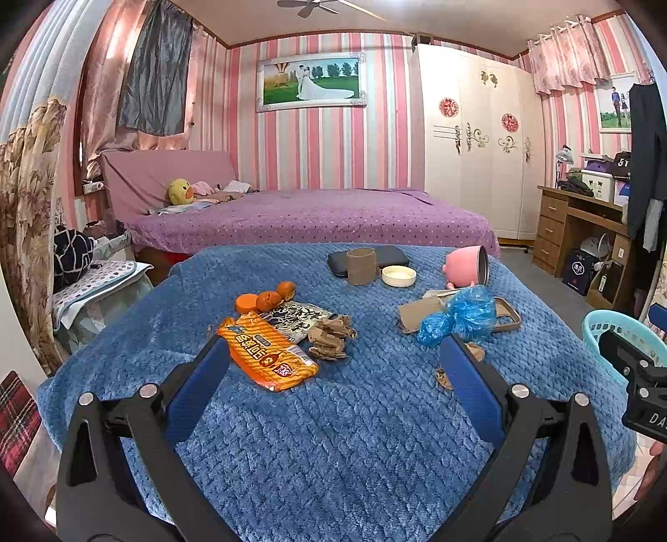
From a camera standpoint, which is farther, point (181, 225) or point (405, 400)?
point (181, 225)

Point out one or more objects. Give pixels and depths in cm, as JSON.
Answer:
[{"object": "crumpled blue plastic bag", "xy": [458, 314], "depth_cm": 25.9}, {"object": "black-and-white wrapper", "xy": [298, 319], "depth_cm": 33.2}, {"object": "blue blanket", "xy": [333, 437], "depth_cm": 17.3}, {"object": "orange snack wrapper", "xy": [267, 354], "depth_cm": 25.8}]

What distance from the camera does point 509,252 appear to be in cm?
219.7

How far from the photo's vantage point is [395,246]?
54.7cm

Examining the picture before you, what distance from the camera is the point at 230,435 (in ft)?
0.552

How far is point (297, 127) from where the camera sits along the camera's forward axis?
2748 millimetres

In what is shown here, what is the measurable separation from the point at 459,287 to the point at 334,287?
217mm

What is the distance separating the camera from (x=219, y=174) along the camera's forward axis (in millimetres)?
2590

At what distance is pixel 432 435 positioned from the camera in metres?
0.165

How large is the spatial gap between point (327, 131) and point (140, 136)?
206.4cm

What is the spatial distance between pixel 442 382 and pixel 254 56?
3711 millimetres

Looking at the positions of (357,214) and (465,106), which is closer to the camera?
(357,214)

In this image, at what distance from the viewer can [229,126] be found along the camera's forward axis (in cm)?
275.9

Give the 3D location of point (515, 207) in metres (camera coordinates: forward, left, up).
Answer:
(2.263, -1.991, 0.629)

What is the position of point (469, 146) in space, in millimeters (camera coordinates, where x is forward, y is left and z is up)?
(2121, -1357, 1186)

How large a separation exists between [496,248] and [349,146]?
2.262m

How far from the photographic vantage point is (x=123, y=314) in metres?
0.312

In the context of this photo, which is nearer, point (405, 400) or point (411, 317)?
point (405, 400)
